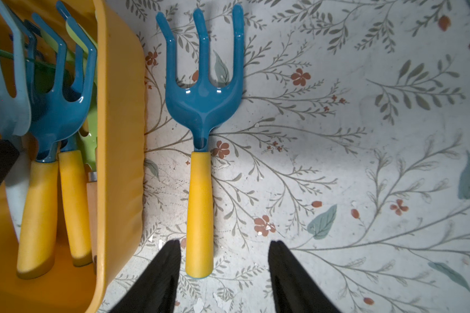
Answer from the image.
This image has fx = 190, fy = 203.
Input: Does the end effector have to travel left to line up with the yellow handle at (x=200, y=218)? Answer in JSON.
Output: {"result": true}
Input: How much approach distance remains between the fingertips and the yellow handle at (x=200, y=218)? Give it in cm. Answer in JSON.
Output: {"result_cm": 5.6}
